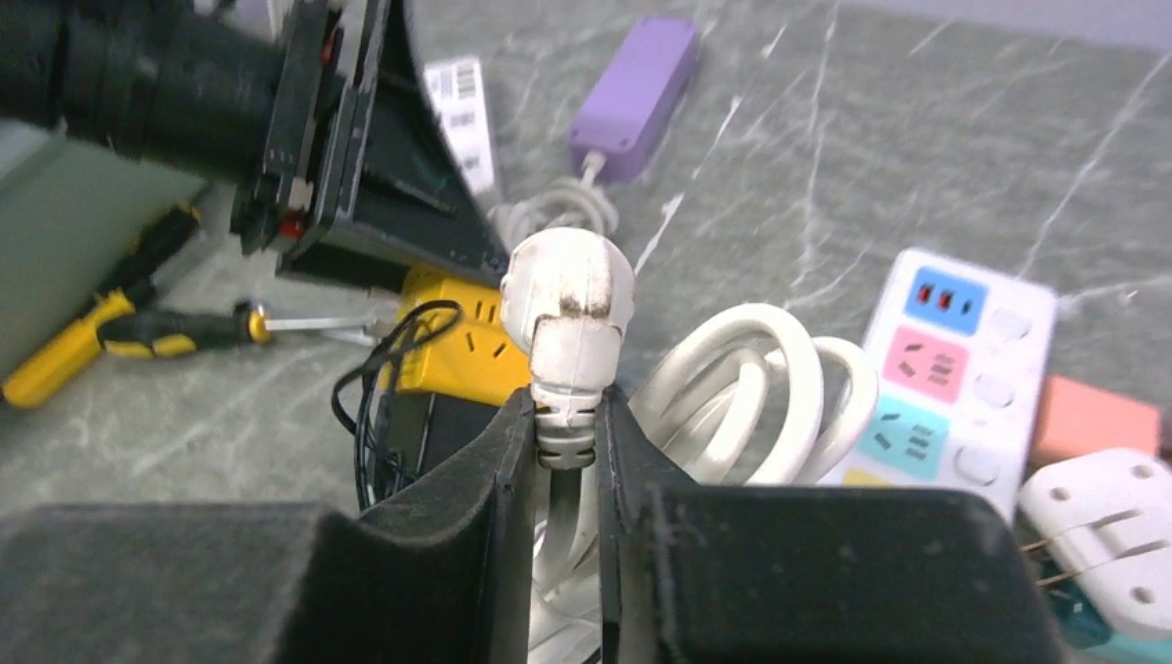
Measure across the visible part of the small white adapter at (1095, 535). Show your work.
Physical size: about 6.2 cm
Opposite edges: (1095, 453), (1095, 607)
Apparent size = 607 - 453 = 154 px
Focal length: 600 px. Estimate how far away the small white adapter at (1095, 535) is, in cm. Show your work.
Distance from the camera = focal length * physical size / apparent size = 600 * 6.2 / 154 = 24.2 cm
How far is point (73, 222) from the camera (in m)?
0.371
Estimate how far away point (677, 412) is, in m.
0.161
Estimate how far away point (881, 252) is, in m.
0.365
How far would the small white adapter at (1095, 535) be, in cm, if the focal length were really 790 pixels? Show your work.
Distance from the camera = focal length * physical size / apparent size = 790 * 6.2 / 154 = 31.8 cm
